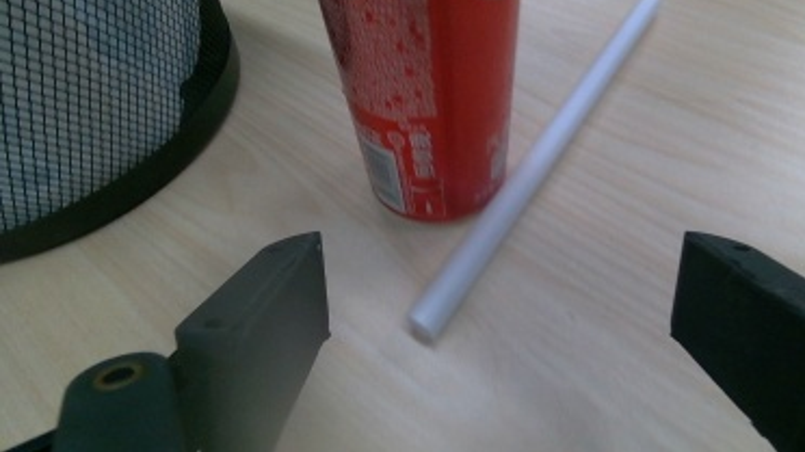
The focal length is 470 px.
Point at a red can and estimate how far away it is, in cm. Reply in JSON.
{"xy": [418, 22], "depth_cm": 12.4}
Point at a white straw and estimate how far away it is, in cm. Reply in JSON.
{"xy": [438, 303], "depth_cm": 16.4}
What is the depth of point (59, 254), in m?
0.186
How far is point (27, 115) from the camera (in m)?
0.154
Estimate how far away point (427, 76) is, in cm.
13.7
